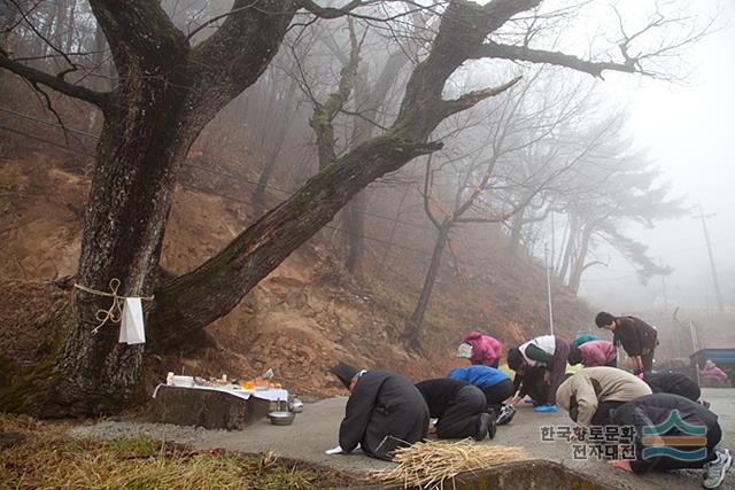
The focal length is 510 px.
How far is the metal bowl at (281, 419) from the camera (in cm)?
682.4
